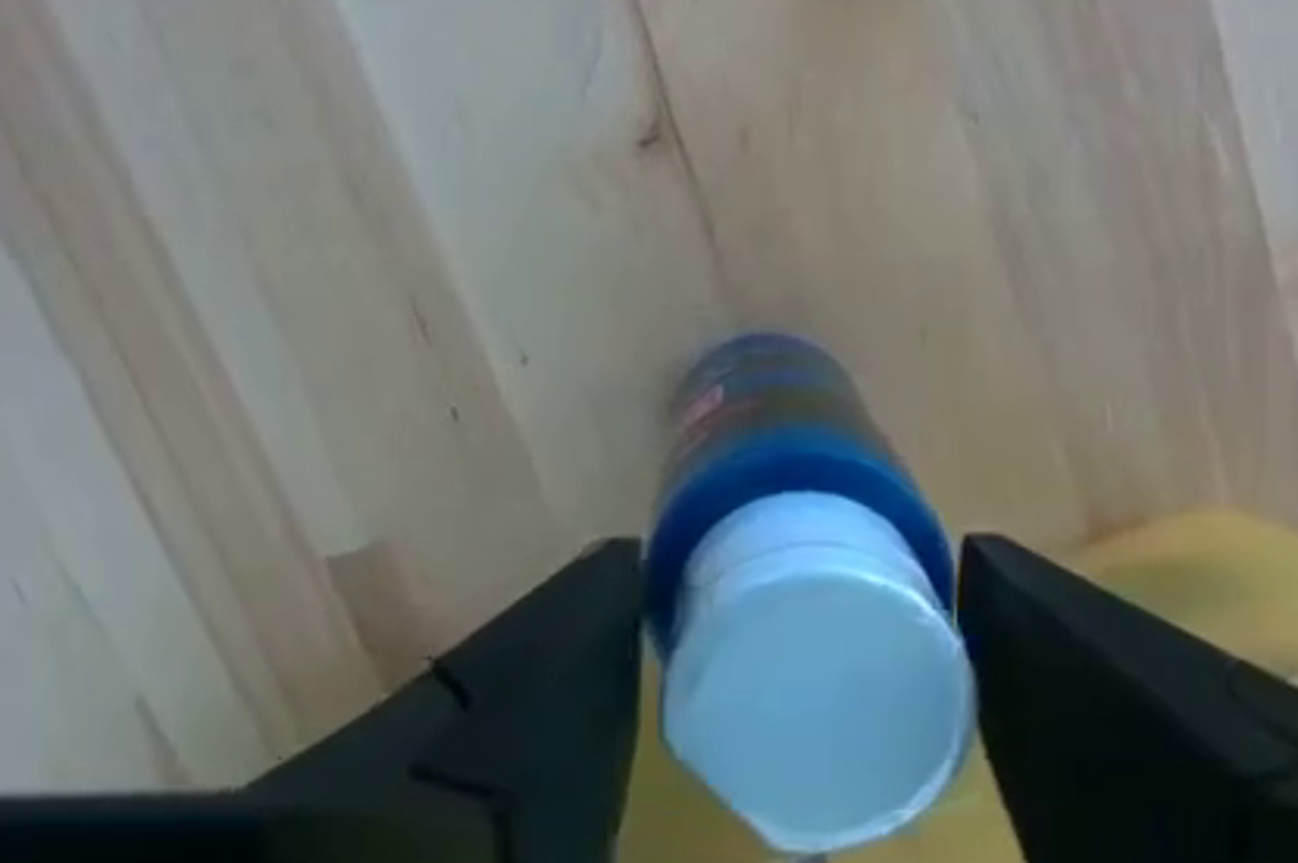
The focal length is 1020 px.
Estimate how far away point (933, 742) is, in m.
0.086
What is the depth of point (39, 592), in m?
0.189
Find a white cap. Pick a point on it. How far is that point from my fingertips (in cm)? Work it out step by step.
Where the fingertips would meet: pixel (824, 586), depth ≈ 10.9 cm
White cap: pixel (817, 686), depth ≈ 8.5 cm
Forward = object depth - fingertip depth = 8.5 - 10.9 = -2.4 cm
Right of the fingertips ≈ -0.3 cm
Down from the fingertips ≈ 0.4 cm
Straight-line distance = √(forward² + right² + down²) = √((-2.4)² + (-0.3)² + 0.4²) = 2.5 cm
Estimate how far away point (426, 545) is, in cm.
18.7
